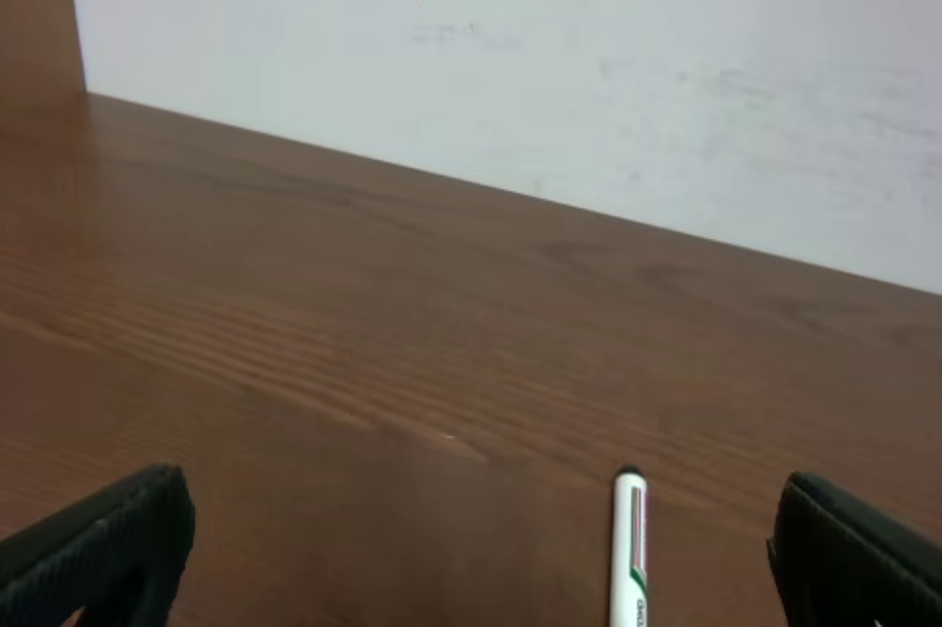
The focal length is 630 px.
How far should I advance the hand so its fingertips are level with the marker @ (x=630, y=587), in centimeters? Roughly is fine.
11
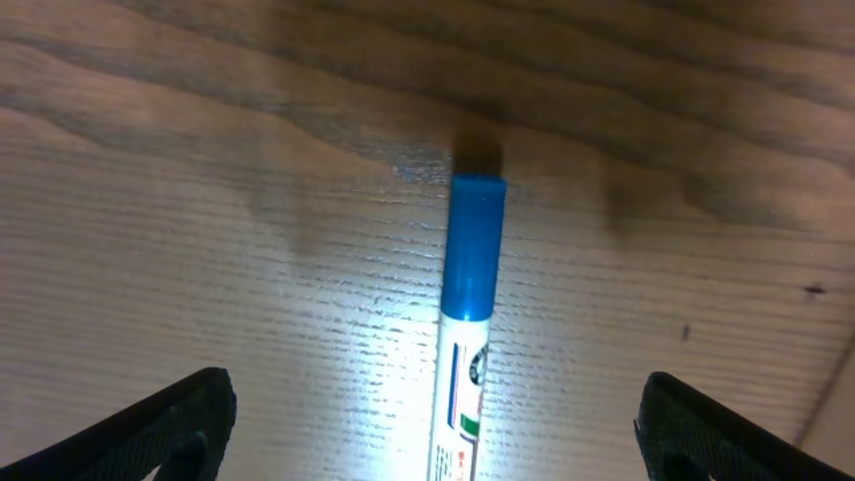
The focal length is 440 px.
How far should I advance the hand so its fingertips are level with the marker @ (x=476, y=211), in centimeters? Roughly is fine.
3
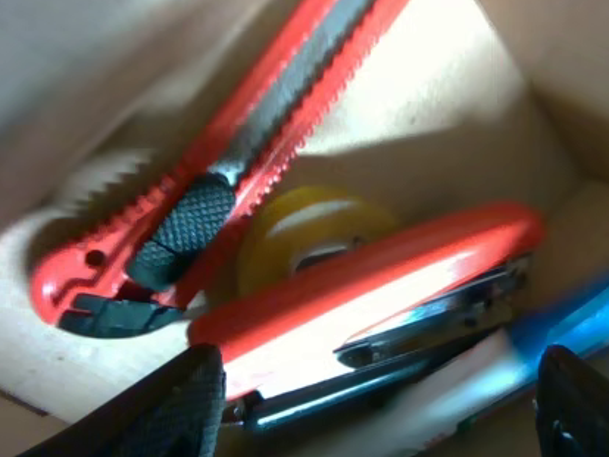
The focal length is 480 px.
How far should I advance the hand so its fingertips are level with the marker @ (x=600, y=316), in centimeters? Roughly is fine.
3
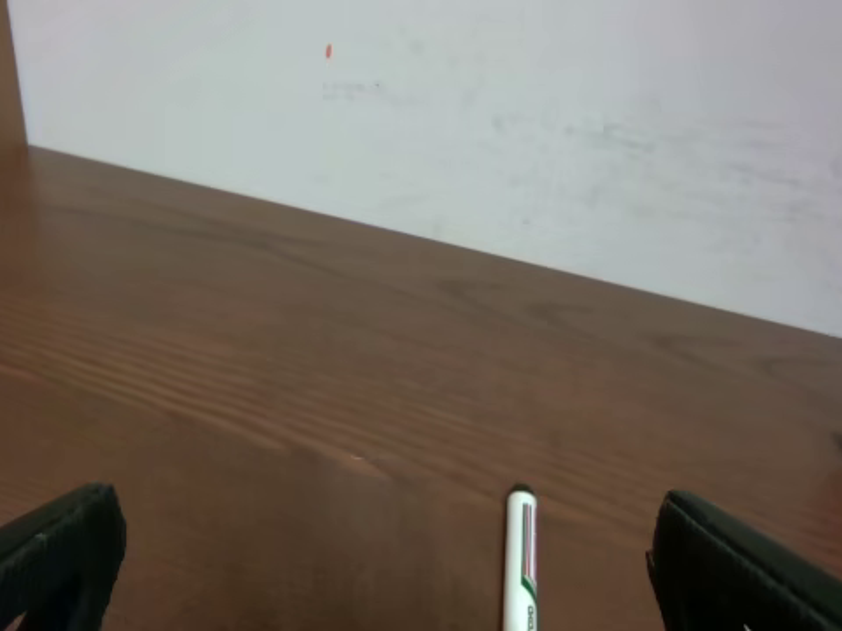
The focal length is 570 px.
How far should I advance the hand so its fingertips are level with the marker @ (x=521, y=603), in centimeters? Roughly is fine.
10
